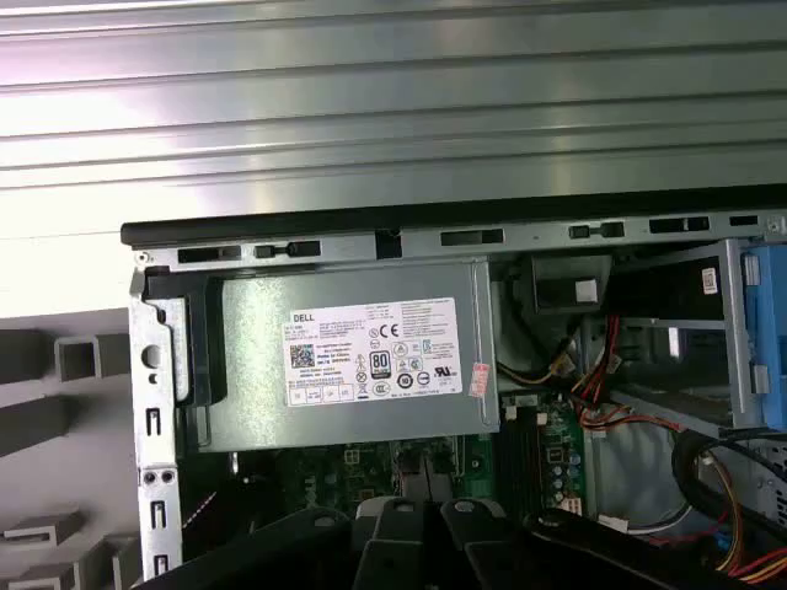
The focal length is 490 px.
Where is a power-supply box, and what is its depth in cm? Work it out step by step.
Pixel: (355, 357)
Endpoints: (224, 363), (492, 343)
Size in the image = √((492 - 224)² + (363 - 343)²) = 269 px
Real size ≈ 11.9 cm
Depth = focal length × real size / size in the image = 490 × 11.9 / 269 = 21.7 cm
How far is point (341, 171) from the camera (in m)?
0.376
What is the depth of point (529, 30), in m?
0.382
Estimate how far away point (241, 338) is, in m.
0.214
